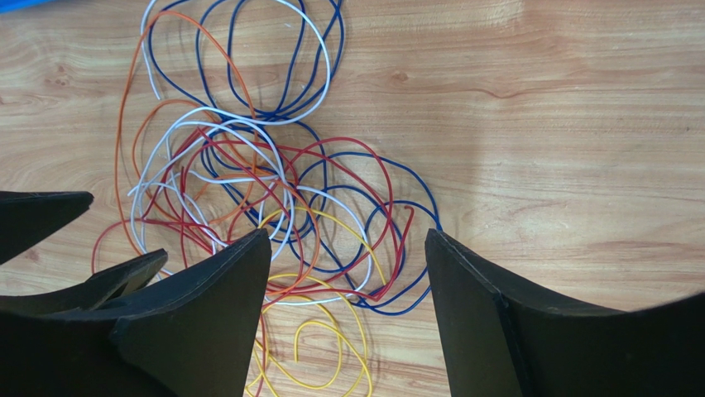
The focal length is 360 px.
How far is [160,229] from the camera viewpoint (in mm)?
287

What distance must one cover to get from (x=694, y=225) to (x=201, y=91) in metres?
0.312

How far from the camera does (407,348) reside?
0.805 ft

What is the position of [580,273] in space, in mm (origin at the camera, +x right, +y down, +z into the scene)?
(136, 46, 208)

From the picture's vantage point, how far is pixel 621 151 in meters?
0.192

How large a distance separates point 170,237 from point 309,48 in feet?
0.603

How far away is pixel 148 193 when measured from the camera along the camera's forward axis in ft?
0.925

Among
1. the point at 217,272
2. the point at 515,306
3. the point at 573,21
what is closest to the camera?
the point at 515,306

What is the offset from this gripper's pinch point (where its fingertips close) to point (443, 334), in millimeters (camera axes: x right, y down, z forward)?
(33, 29, -30)

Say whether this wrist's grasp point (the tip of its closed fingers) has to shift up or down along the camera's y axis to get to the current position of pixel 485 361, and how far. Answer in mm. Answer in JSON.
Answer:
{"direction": "down", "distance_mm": 21}

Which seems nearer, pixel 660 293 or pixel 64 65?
pixel 660 293

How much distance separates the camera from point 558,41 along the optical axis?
192 millimetres

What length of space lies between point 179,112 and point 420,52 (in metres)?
0.178

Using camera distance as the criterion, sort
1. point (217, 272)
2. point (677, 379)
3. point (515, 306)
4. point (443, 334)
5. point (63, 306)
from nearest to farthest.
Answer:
point (677, 379) → point (515, 306) → point (217, 272) → point (443, 334) → point (63, 306)

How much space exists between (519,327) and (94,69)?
33.8cm

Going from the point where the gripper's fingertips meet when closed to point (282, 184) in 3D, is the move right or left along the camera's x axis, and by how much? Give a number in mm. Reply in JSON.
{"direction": "left", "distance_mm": 41}

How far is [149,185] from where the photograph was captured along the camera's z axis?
28.2 centimetres

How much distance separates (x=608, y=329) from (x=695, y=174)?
20.7cm

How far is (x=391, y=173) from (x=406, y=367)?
0.449 ft

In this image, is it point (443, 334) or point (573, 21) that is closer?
point (443, 334)

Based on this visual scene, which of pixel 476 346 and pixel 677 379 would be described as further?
pixel 476 346

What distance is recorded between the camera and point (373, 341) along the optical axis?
0.827ft

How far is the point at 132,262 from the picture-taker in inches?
7.82

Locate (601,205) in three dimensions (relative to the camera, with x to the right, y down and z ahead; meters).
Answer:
(0.143, 0.006, 0.199)

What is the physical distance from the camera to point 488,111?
207mm

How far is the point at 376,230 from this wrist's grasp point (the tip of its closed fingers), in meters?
0.090

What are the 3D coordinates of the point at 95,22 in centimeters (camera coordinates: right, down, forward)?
(-19.4, -13.3, 27.1)
